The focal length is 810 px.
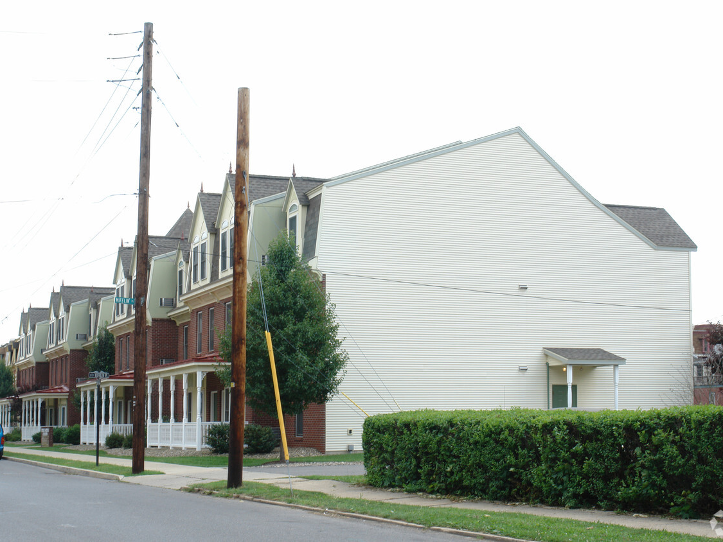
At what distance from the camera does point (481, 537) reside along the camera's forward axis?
34.6 ft

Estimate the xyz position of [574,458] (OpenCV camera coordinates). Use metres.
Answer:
(3.40, 2.99, 12.91)

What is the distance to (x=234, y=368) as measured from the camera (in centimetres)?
1651

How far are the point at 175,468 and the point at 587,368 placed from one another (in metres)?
17.5

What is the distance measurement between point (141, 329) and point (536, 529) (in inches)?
557

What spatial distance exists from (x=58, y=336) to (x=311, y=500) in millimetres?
54967

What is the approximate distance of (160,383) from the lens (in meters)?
35.3

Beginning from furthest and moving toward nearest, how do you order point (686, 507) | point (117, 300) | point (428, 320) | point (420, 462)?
1. point (428, 320)
2. point (117, 300)
3. point (420, 462)
4. point (686, 507)

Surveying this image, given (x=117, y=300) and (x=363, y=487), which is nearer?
(x=363, y=487)

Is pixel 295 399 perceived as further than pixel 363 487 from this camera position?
Yes

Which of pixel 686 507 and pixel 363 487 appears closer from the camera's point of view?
pixel 686 507

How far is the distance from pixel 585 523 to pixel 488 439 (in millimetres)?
3267

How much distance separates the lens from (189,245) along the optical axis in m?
39.2

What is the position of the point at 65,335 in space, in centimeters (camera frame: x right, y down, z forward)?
(-2250, 491, 6099)

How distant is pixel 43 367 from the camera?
71119mm

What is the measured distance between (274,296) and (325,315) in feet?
6.56

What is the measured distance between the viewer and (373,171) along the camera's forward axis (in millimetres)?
30433

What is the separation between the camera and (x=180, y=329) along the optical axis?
1626 inches

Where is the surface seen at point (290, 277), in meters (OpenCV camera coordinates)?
(-2.32, 0.20, 26.12)

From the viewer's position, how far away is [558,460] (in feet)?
43.1

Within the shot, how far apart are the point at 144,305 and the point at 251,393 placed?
208 inches

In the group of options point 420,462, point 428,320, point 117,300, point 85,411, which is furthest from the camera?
point 85,411

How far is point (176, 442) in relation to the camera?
3304 centimetres
